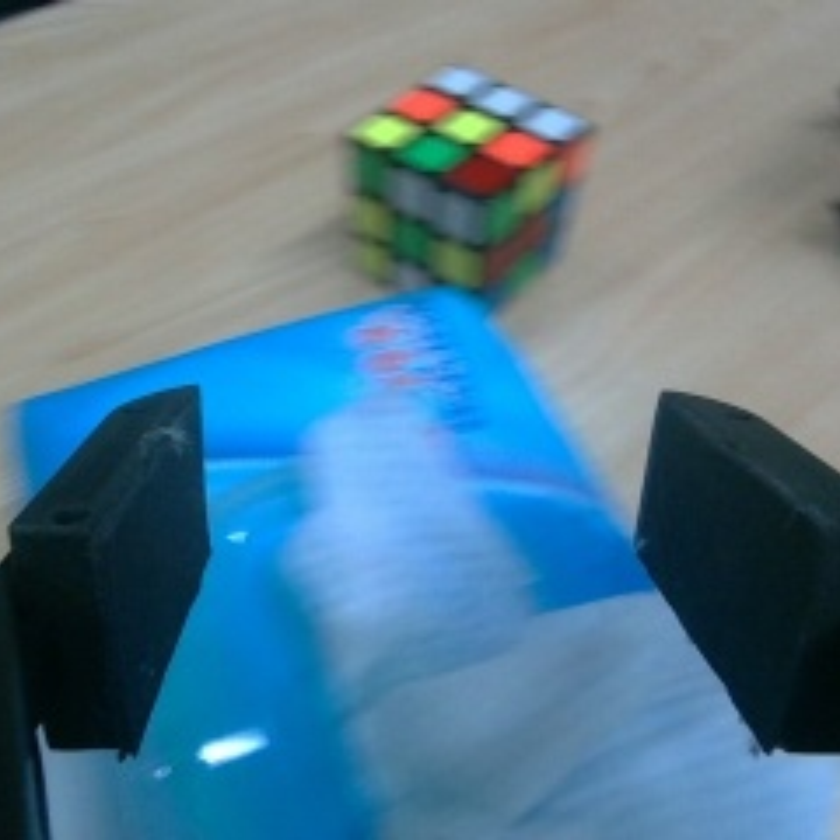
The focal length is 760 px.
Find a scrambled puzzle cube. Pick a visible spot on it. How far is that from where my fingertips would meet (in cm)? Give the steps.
Where the fingertips would meet: at (421, 471), depth ≈ 11.4 cm
Scrambled puzzle cube: at (474, 152), depth ≈ 23.3 cm
Ahead = object depth - fingertip depth = 23.3 - 11.4 = 11.9 cm
Right of the fingertips ≈ 2.6 cm
Down from the fingertips ≈ -9.0 cm
Total distance = sqrt(ahead^2 + right^2 + down^2) = sqrt(11.9^2 + 2.6^2 + (-9.0)^2) = 15.1 cm
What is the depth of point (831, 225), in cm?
29.1
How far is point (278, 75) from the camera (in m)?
0.369
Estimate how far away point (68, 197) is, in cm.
31.9
